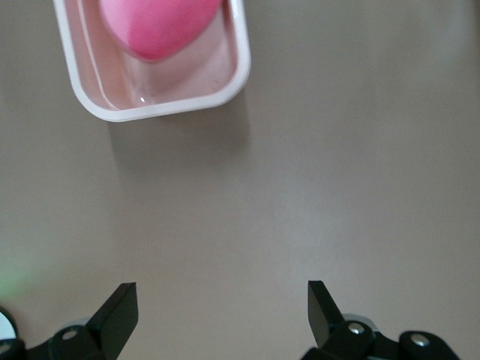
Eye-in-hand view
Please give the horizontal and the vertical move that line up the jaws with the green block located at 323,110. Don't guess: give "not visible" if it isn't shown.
not visible
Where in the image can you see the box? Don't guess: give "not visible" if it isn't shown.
150,109
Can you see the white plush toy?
Nope.
